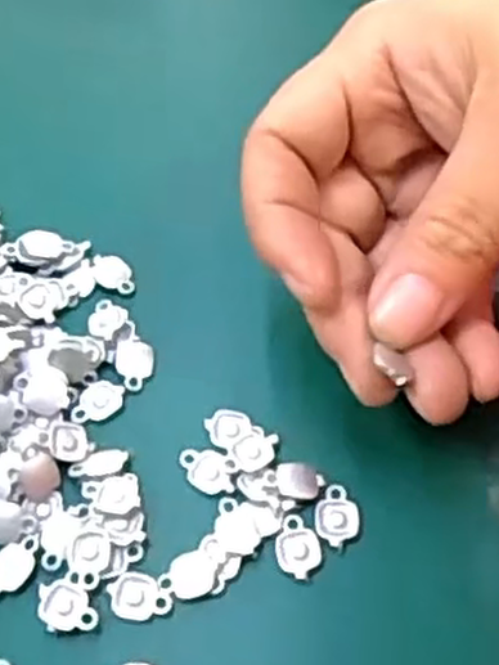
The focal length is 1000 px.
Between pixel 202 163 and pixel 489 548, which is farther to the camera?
pixel 202 163

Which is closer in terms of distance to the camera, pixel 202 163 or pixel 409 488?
pixel 409 488

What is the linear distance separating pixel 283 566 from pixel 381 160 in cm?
9.5

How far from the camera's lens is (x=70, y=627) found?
217 mm

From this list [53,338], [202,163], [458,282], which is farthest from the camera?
[202,163]

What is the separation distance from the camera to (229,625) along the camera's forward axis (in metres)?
0.220

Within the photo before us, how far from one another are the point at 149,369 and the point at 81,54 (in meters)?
0.133

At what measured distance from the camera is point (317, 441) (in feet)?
0.795

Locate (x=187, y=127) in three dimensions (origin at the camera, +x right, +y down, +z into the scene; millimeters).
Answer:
(-20, -65, 313)

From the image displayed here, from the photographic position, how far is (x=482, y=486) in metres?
0.237

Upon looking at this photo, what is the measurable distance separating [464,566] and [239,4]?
0.201 meters

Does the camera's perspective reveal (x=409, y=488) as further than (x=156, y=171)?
No

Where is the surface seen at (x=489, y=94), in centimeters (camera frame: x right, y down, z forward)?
(5.1, -5.1, 21.4)

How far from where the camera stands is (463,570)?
0.746 feet

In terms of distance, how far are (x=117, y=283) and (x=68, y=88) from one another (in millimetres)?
93

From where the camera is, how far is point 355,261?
0.230 m

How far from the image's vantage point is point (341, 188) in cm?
23.7

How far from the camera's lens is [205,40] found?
330 mm

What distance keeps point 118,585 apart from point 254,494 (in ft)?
0.120

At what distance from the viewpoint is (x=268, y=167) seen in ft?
0.732

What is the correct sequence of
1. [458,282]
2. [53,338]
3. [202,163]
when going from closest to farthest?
[458,282]
[53,338]
[202,163]

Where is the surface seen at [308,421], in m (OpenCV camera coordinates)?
(0.014, 0.021, 0.246)

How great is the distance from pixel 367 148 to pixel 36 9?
0.166m
